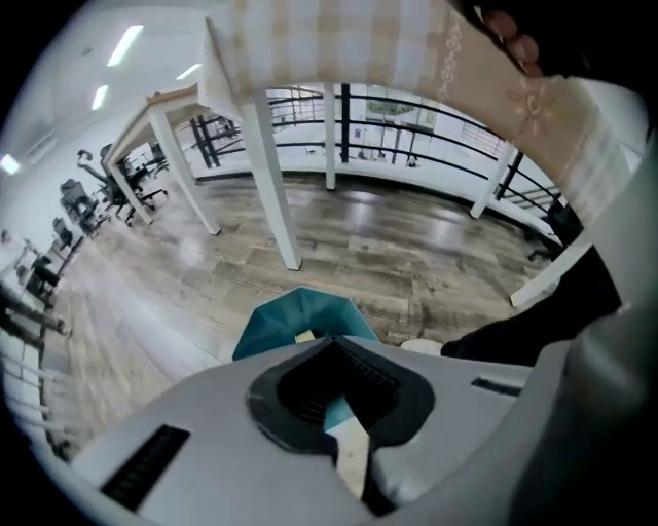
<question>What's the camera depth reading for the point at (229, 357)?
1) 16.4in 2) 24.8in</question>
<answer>1)</answer>
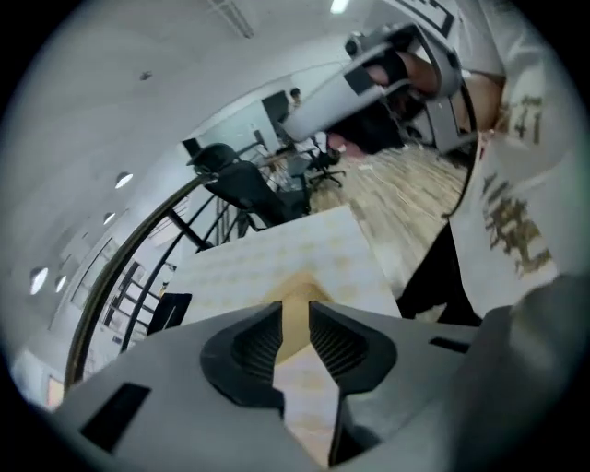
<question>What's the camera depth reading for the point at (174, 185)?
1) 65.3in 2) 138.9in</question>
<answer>2)</answer>
